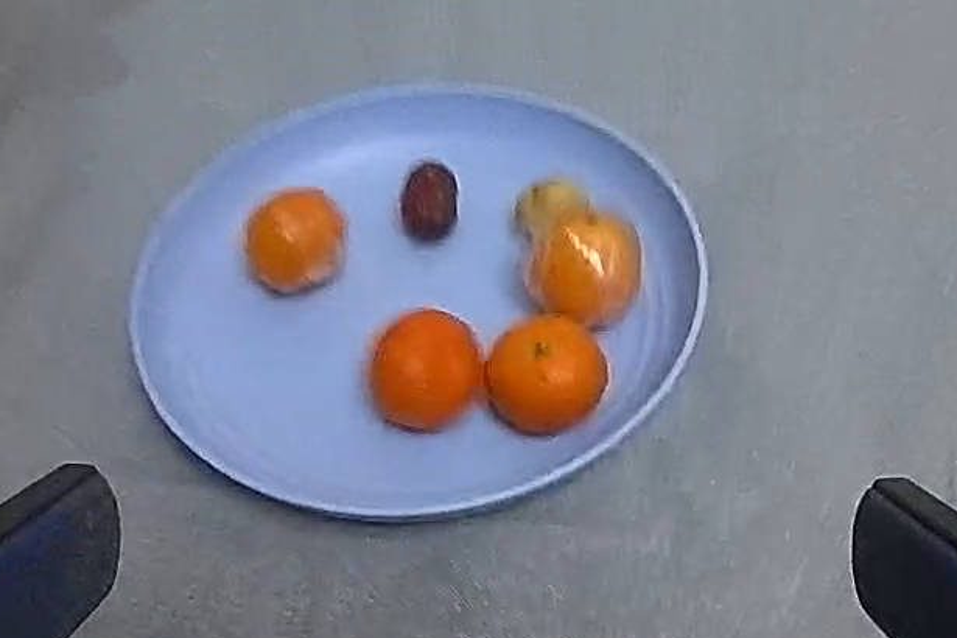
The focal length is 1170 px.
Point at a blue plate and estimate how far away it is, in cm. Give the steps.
Pixel: (220, 394)
Endpoints: (129, 303), (708, 303)
Span in pixels = 708 - 129 = 579 px
Physical span ≈ 20.2 cm
Depth = focal length × physical span / span in pixels = 1170 × 20.2 / 579 = 40.8 cm
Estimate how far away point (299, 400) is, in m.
0.390
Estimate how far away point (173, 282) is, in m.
0.417
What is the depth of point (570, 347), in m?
0.365
